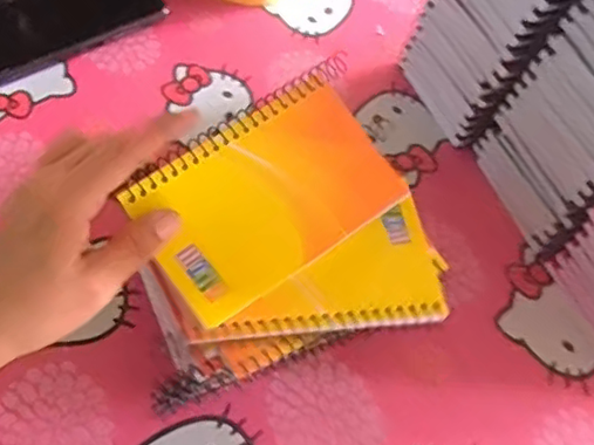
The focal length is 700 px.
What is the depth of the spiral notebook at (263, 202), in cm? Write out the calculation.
Edge pixels: (159, 266), (364, 132)
Physical size: about 12.6 cm
Size in the image = sqrt((364 - 159)^2 + (266 - 132)^2) = 245 px
Distance from the camera = focal length * physical size / size in the image = 700 * 12.6 / 245 = 36.0 cm
